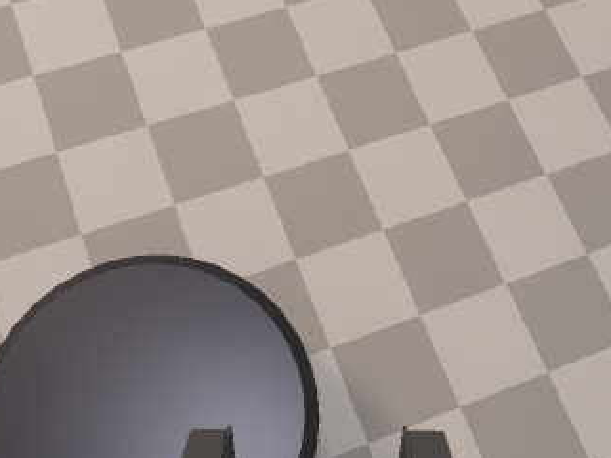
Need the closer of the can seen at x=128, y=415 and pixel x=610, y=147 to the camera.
The can seen at x=128, y=415 is closest.
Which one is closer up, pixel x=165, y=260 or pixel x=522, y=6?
Pixel x=165, y=260, it seems.
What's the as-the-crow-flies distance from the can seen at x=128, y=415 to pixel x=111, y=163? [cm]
Approximately 9.4 centimeters.
